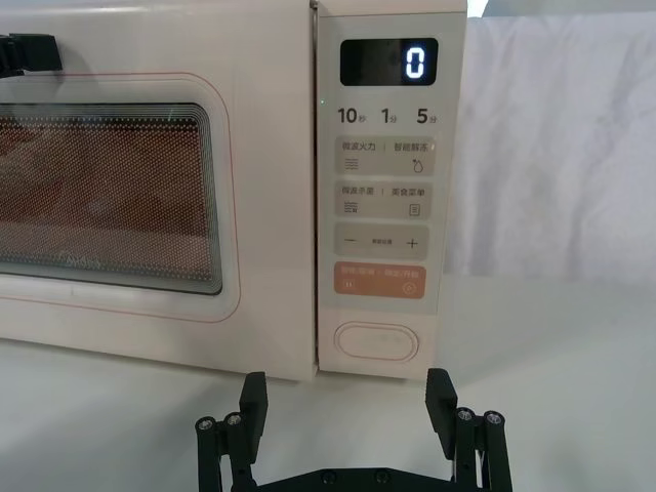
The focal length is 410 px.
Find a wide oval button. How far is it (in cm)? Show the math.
Location: (376, 341)
Edges: (334, 337), (418, 345)
Span in the image = √((418 − 334)² + (345 − 337)²) = 84 px
True span ≈ 5.7 cm
Distance from the camera = focal length × true span ÷ span in the image = 410 × 5.7 ÷ 84 = 27.8 cm
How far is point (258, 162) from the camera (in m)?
0.252
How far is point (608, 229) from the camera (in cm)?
52.5
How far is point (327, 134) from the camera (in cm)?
23.8
